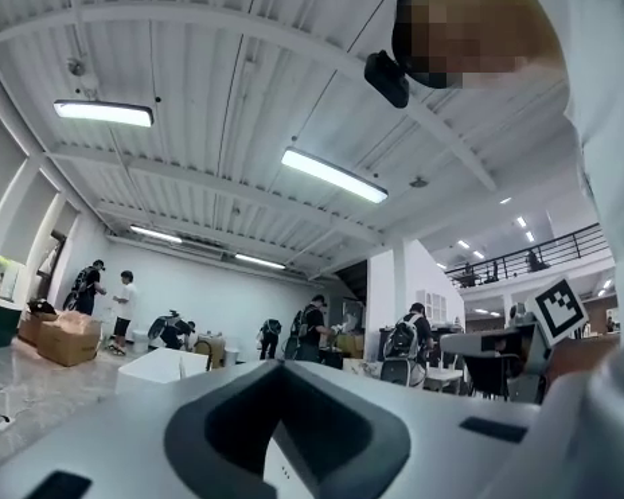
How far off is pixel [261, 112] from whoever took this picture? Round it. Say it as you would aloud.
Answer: one hundred sixty-four centimetres
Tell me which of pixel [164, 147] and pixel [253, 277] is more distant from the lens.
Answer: pixel [253, 277]
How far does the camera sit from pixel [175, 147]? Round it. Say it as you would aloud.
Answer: one hundred ninety-three centimetres
